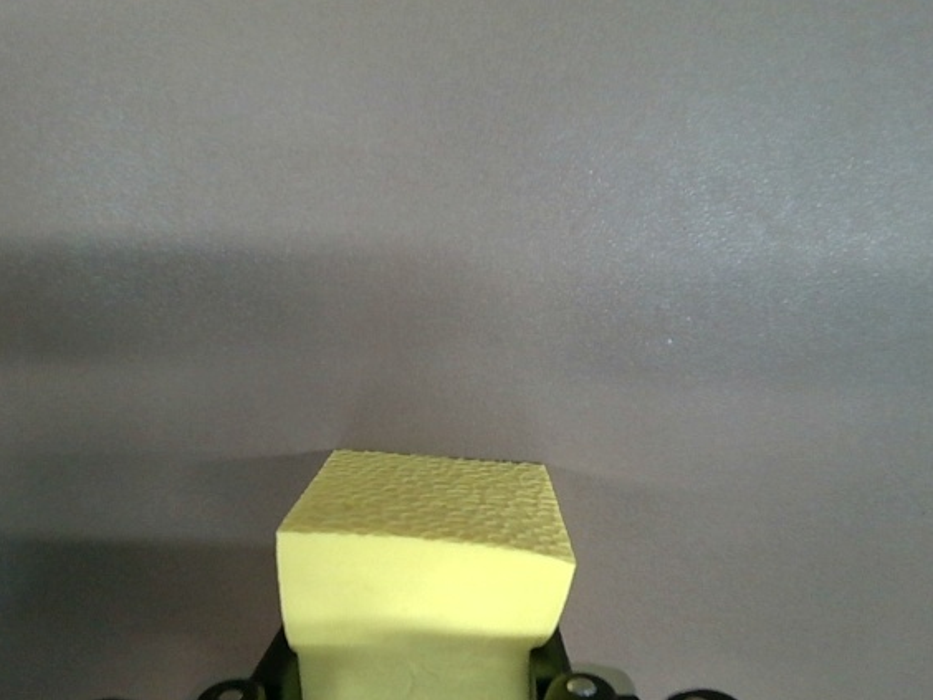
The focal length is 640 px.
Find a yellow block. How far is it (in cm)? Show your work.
Position in the image: (424, 568)
Edges: (285, 622), (556, 622)
Size in the image = 556 - 285 = 271 px
Actual size ≈ 5.6 cm
Depth = focal length * actual size / size in the image = 640 * 5.6 / 271 = 13.2 cm
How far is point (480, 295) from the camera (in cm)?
17.5
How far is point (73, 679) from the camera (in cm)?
19.7
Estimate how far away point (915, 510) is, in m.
0.189
